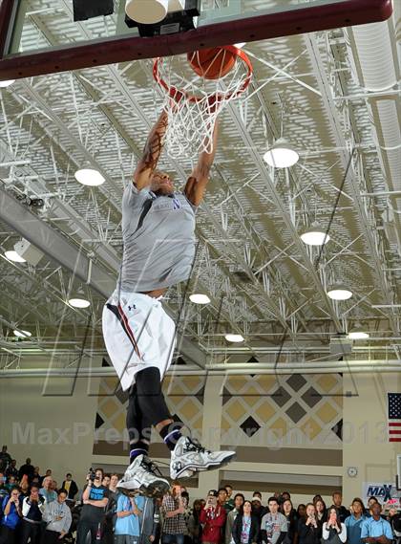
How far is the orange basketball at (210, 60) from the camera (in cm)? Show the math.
Endpoints: (187, 56), (238, 50)
True span ≈ 30.1 cm
Span in pixels = √((238 - 187)² + (56 - 50)²) = 51 px
Focal length ≈ 720 px
Depth = focal length · true span / span in pixels = 720 · 30.1 / 51 = 424.9 cm
